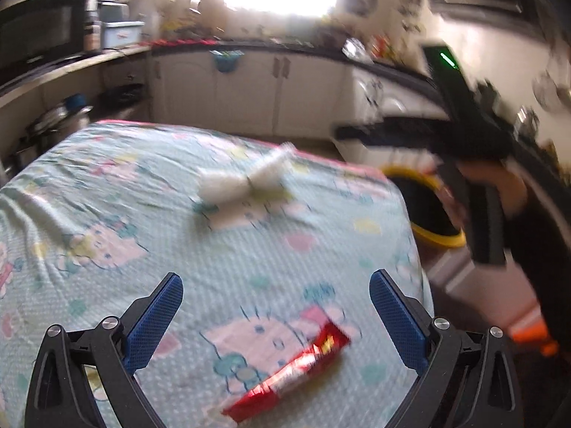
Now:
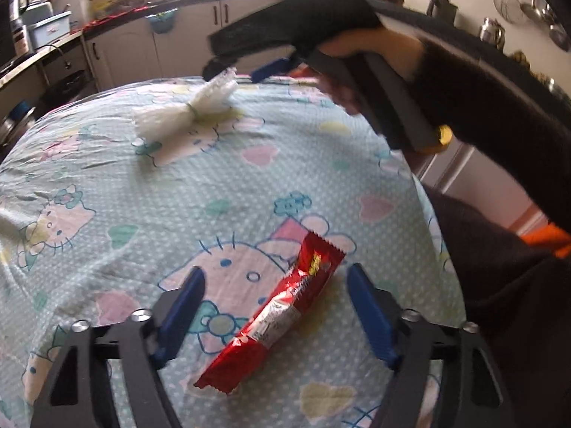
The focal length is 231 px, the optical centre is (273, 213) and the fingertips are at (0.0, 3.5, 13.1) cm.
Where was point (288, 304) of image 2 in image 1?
[301, 369]
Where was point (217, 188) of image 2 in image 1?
[261, 264]
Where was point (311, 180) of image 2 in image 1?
[337, 273]
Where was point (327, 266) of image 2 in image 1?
[336, 346]
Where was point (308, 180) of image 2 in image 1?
[335, 272]
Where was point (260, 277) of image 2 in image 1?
[284, 345]
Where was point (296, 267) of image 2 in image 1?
[312, 342]
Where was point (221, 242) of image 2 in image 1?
[258, 312]
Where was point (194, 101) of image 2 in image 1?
[254, 176]
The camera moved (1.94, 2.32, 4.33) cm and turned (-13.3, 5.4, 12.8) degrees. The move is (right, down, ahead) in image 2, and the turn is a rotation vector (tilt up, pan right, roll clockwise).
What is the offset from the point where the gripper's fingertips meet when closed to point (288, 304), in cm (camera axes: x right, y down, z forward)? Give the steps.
In image 1: (301, 369)
Lens distortion: too large to triangulate
Depth: about 11.5 cm
Right of the camera: about 0.8 cm
Down from the camera: about 4.8 cm
From the fingertips = (right, down, depth) - fingertips = (0.8, 4.8, 11.5) - (0.0, 3.5, 13.1) = (0.8, 1.3, -1.6) cm
Is that point where the fingertips would close? yes
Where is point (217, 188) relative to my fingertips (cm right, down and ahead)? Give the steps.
In image 1: (261, 264)
Lens distortion: too large to triangulate
Depth: about 18.5 cm
Right of the camera = (x - centre x) * depth / focal length = (217 - 273) * 18.5 / 231 = -4.5 cm
Down from the camera = (y - centre y) * depth / focal length = (188 - 213) * 18.5 / 231 = -2.0 cm
From the fingertips = (right, down, depth) - fingertips = (-4.5, -2.0, 18.5) - (0.0, 3.5, 13.1) = (-4.5, -5.5, 5.4) cm
Is that point where the fingertips would close? no
